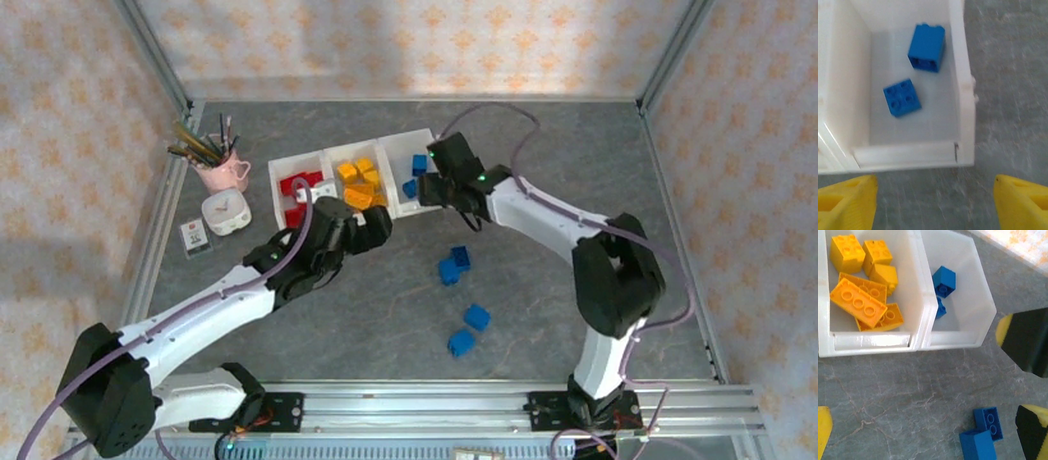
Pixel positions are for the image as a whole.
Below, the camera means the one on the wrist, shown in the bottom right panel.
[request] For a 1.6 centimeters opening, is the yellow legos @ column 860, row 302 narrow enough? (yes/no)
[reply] no
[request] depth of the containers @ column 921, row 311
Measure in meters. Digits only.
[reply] 0.225
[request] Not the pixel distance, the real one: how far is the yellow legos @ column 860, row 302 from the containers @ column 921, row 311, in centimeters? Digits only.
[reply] 7.6
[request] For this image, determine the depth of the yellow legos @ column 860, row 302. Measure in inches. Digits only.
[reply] 9.1
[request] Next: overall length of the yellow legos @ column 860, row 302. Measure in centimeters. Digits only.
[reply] 6.4
